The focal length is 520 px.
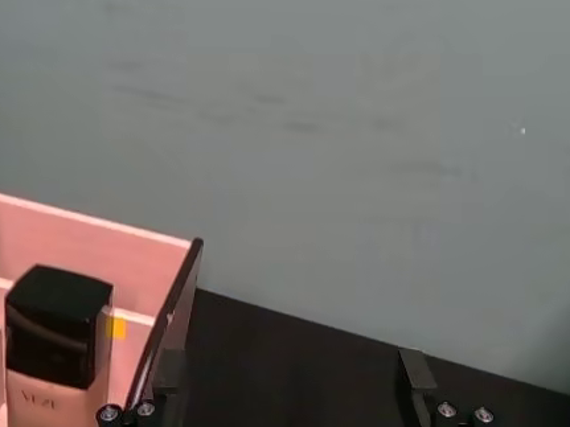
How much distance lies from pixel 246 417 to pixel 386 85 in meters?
0.254

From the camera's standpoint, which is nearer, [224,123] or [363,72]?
[363,72]

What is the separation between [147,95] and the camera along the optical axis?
0.408m

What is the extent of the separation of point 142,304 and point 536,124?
298mm

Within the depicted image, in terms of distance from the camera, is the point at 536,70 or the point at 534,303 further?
the point at 534,303

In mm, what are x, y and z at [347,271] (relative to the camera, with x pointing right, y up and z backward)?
(53, -50, -453)

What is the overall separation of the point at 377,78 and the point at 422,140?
5.9 cm

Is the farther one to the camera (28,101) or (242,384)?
(28,101)

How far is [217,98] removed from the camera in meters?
0.401

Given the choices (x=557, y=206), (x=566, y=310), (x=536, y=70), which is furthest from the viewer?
(x=566, y=310)

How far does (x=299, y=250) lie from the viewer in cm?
45.1

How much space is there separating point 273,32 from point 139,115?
0.128 meters

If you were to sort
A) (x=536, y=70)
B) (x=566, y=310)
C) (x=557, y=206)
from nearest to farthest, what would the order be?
(x=536, y=70), (x=557, y=206), (x=566, y=310)

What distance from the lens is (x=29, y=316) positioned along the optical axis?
204 millimetres

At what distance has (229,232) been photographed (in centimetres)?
45.3

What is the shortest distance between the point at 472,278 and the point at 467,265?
0.045ft

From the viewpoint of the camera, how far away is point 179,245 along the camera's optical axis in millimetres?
279

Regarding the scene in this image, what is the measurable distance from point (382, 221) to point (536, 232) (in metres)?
0.119

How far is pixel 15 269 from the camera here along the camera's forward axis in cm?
29.8

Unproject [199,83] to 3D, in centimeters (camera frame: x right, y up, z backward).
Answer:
(-6.6, 10.0, -39.7)

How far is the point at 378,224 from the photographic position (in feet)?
1.409

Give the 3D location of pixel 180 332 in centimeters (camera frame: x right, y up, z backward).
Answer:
(-5.6, -6.4, -27.9)

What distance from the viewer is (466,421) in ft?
0.449
